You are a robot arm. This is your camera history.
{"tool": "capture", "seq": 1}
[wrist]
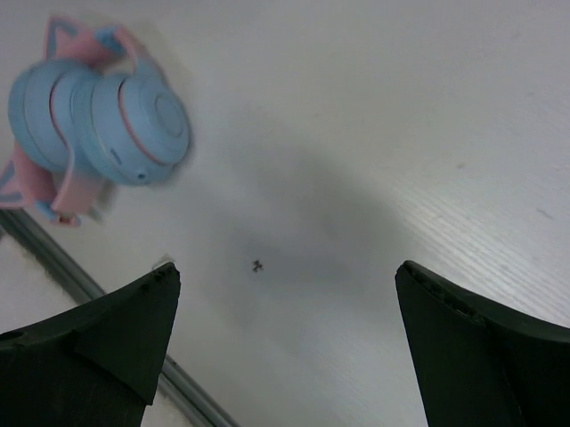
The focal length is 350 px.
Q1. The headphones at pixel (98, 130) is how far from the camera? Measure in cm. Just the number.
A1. 23.3

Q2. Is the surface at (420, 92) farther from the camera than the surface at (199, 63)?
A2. no

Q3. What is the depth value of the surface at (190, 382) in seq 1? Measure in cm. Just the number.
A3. 29.9

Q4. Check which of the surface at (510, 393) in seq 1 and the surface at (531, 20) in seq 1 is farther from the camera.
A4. surface at (531, 20) in seq 1

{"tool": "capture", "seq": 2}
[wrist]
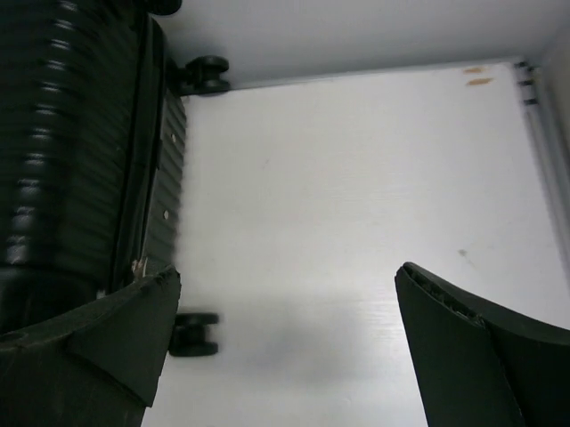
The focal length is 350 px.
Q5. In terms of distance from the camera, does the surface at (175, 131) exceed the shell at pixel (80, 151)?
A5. yes

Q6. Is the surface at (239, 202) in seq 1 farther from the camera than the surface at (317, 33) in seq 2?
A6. no

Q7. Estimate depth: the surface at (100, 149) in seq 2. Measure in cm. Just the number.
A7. 27.8

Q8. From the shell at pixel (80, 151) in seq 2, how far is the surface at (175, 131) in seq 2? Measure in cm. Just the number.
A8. 18.4

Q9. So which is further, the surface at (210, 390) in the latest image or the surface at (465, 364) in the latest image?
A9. surface at (210, 390) in the latest image

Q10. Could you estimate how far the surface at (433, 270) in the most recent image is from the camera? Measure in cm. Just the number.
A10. 38.0

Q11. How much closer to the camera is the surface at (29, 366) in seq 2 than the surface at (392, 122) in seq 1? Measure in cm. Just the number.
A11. 19.0

